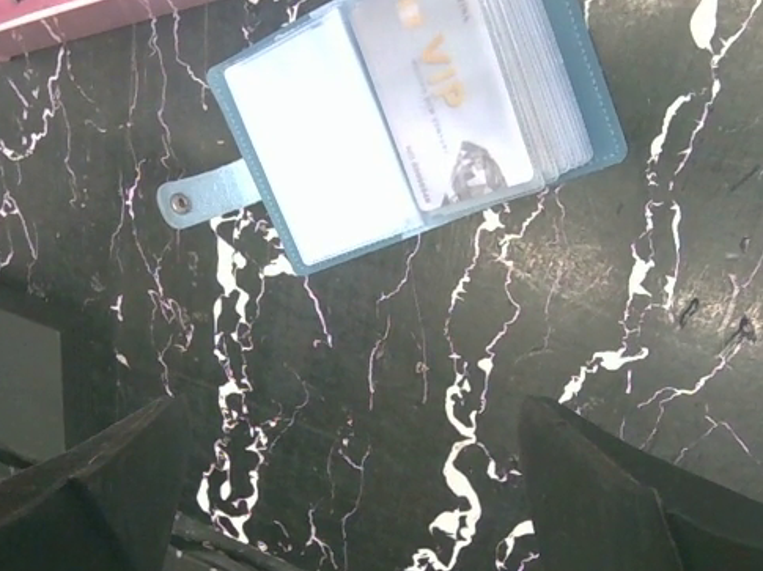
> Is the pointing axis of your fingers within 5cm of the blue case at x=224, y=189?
no
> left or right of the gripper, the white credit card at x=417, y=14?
right
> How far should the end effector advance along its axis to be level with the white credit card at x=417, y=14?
17.2cm
